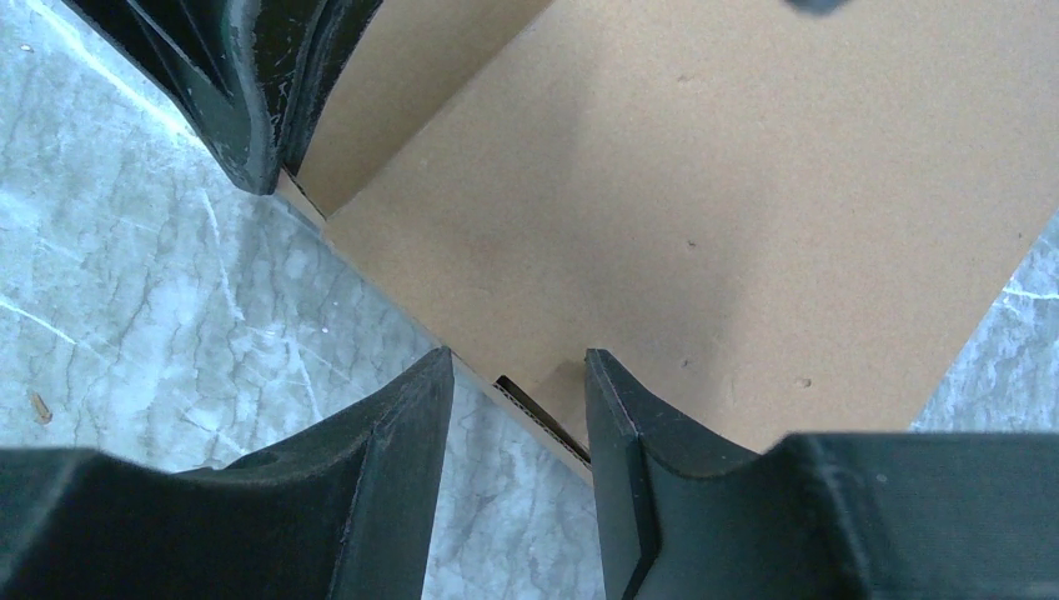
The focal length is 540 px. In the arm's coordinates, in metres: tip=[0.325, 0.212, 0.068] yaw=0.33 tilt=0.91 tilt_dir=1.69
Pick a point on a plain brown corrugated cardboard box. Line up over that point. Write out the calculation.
Plain brown corrugated cardboard box: at (726, 190)
Spot straight below the gripper: (518, 365)
Error right in the image ~ 0.063 m
Error up in the image ~ 0.051 m
Image right, in the arm's axes = (cos(yaw), sin(yaw)) = (cos(0.33), sin(0.33)) = (0.946, 0.324)
Image up, in the arm's axes = (-sin(yaw), cos(yaw)) = (-0.324, 0.946)
Move = error right * image right + error up * image up = 0.063 * (0.946, 0.324) + 0.051 * (-0.324, 0.946) = (0.043, 0.069) m
Goal = tip + move = (0.325, 0.212) + (0.043, 0.069) = (0.368, 0.281) m
Distance to move = sqrt(0.043**2 + 0.069**2) = 0.081 m
Lined up before moving (within 0.02 m)? 0.081 >= 0.02, so no
